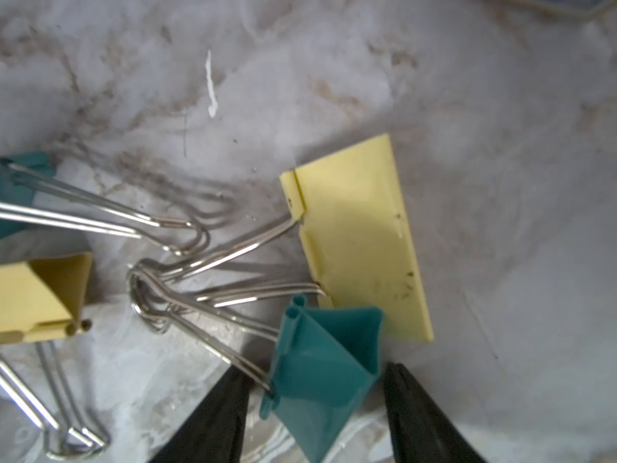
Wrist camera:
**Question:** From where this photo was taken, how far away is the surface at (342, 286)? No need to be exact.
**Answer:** approx. 3 in

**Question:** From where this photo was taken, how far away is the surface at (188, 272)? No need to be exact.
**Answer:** approx. 4 in

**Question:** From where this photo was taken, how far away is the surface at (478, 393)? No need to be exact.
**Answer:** approx. 4 in

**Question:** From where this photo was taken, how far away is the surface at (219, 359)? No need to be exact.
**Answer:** approx. 4 in

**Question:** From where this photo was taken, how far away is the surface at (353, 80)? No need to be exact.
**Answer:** approx. 3 in

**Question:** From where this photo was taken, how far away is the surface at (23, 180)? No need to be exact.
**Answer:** approx. 3 in

